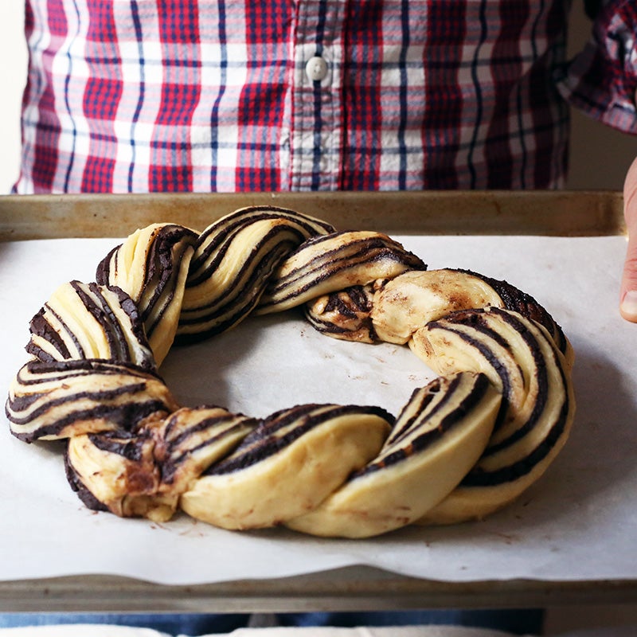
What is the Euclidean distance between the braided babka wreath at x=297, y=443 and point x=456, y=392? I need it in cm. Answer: 8.4 cm
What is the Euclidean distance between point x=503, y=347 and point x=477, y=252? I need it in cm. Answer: 15.7 cm
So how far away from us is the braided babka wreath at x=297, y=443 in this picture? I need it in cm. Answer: 63.4 cm
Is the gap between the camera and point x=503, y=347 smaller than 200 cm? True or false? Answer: true
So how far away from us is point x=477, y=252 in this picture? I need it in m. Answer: 0.847 m
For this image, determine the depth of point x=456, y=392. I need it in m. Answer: 0.662 m
